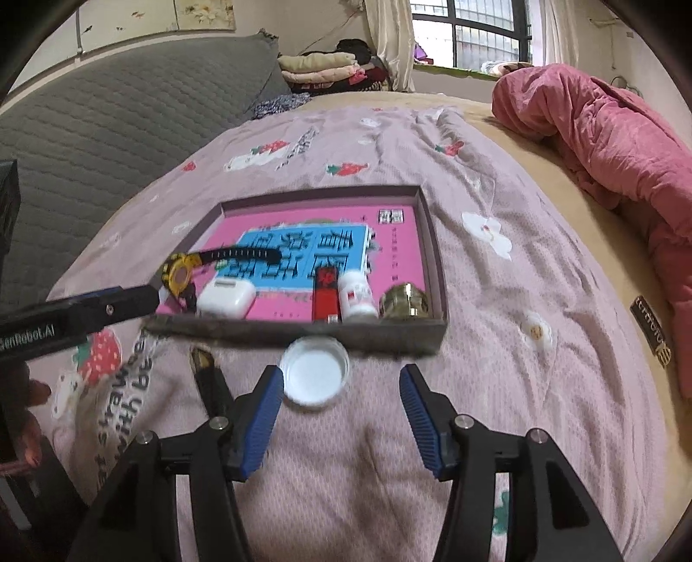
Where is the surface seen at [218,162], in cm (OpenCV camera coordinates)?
(-32.0, -35.7, 55.7)

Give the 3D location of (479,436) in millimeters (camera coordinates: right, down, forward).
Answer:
(42, 41, 66)

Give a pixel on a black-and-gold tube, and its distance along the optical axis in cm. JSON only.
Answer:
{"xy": [208, 381], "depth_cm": 18.0}

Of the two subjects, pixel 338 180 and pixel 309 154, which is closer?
pixel 338 180

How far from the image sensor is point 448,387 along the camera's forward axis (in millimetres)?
163

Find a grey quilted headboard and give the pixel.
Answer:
[108, 126]

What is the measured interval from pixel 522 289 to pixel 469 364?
0.101 metres

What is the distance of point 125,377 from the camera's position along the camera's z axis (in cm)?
19.8

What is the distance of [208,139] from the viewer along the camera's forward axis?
2.721ft

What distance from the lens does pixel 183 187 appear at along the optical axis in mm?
491

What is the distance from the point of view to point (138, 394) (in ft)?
0.627

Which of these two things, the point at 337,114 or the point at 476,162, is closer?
the point at 476,162

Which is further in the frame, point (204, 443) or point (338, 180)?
point (338, 180)

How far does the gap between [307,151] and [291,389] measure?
1.677ft

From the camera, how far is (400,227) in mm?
300

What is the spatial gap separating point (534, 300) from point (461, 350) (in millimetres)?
96

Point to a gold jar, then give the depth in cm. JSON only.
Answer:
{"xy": [405, 301], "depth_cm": 17.9}

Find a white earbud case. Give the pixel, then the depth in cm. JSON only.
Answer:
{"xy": [227, 298], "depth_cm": 22.3}

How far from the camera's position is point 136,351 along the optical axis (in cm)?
22.1

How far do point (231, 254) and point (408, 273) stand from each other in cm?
19.7

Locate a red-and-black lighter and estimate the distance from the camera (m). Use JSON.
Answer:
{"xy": [325, 292], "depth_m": 0.226}

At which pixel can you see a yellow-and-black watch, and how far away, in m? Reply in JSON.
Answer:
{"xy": [182, 270], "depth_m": 0.260}

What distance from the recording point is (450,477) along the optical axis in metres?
0.062
